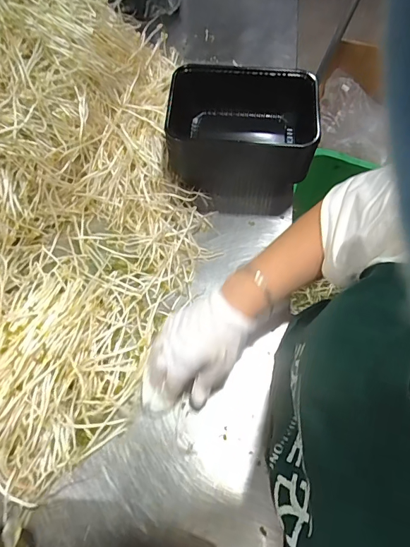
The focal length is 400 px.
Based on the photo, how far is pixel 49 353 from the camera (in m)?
0.453

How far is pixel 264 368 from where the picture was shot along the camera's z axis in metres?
0.480

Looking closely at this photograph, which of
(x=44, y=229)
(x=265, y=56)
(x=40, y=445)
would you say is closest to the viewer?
(x=40, y=445)

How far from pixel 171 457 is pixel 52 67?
0.487 meters

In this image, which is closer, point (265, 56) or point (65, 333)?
point (65, 333)

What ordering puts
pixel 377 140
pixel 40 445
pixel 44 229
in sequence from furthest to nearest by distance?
pixel 377 140 → pixel 44 229 → pixel 40 445

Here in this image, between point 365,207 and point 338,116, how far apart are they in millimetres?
874

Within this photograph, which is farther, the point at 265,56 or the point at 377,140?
the point at 377,140

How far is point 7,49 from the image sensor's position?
479mm

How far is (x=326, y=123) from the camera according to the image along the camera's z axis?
1111 mm

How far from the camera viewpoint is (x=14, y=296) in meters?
0.505

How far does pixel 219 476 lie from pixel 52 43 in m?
0.547

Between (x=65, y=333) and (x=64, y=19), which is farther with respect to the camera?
(x=64, y=19)

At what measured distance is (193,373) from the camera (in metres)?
0.412

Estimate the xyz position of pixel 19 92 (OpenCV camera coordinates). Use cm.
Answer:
(-22.5, -22.2, 48.8)

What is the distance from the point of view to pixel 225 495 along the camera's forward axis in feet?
1.421

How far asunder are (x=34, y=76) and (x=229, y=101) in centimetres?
25.0

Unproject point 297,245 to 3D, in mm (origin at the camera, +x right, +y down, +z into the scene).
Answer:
(96, -30, 405)

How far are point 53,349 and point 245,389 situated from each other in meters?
0.214

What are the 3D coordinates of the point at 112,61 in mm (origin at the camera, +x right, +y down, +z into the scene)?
(-129, -300, 548)

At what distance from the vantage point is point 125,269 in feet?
1.737

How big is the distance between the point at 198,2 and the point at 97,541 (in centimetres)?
92.6

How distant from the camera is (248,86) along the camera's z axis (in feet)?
1.649
